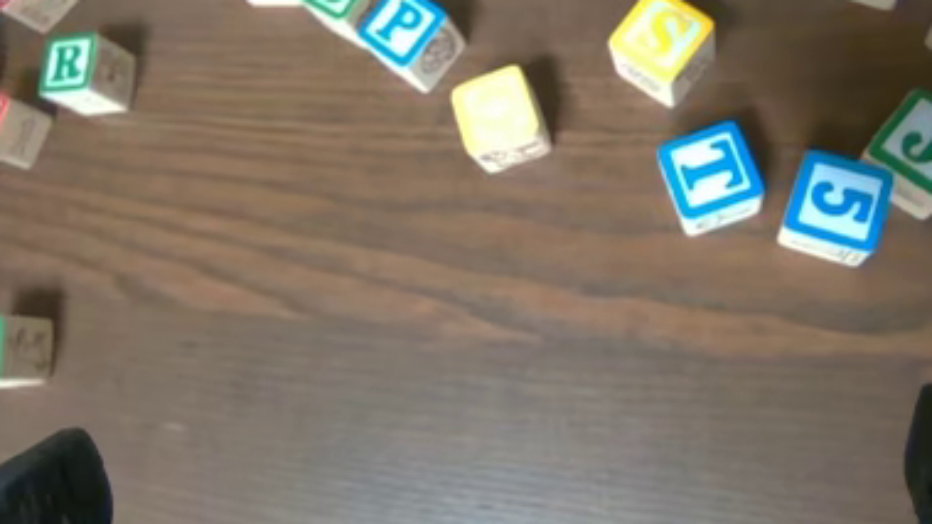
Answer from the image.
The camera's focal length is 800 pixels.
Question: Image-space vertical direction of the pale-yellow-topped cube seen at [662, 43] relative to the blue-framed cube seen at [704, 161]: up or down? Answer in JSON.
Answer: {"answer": "up"}

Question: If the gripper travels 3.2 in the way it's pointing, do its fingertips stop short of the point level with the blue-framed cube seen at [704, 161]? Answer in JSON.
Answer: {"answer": true}

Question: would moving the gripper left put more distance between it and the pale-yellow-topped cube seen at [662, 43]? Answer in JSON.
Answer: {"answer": true}

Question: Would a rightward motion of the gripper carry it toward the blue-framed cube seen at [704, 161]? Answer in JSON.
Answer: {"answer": true}

